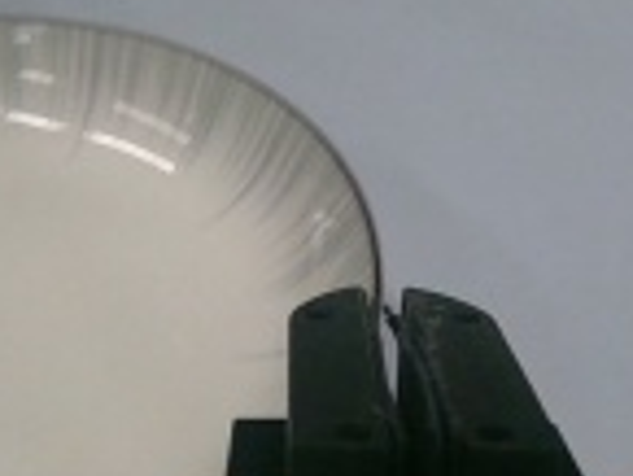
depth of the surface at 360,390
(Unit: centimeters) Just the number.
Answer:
8.5
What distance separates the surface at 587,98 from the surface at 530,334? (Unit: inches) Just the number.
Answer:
4.6
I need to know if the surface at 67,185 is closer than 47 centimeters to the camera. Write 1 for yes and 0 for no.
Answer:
1
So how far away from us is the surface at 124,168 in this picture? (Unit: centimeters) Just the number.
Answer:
25.7
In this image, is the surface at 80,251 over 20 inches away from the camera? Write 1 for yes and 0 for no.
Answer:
0
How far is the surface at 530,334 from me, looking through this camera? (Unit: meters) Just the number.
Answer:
0.246
